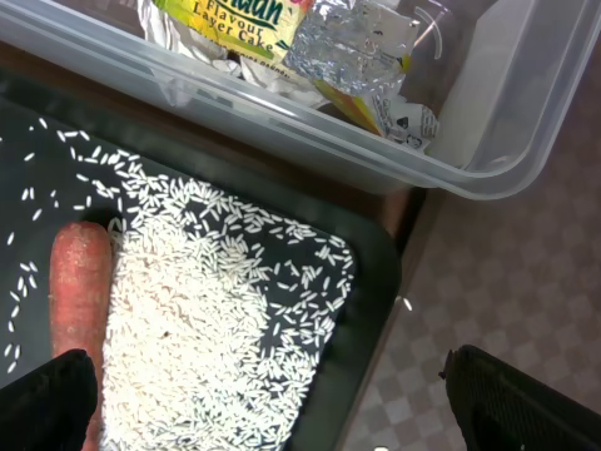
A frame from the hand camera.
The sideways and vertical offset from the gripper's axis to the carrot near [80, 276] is 8.5cm left and 3.0cm down.
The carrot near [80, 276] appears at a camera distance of 18.5cm.
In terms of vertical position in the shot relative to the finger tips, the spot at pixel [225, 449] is further down.
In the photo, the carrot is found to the left of the gripper.
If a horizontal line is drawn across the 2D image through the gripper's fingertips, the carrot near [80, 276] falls above it.
